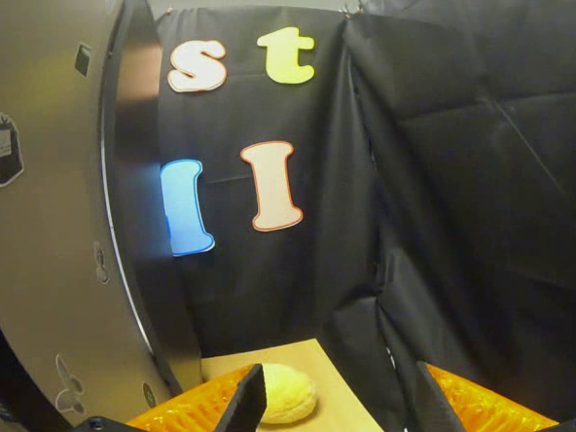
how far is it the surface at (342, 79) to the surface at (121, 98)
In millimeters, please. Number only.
834

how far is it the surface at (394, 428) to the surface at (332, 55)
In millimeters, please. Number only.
1738

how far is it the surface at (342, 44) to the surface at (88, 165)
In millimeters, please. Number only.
1029

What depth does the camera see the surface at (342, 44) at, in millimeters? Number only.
978

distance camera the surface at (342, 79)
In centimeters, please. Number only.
97.7

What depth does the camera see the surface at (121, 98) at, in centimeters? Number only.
34.5

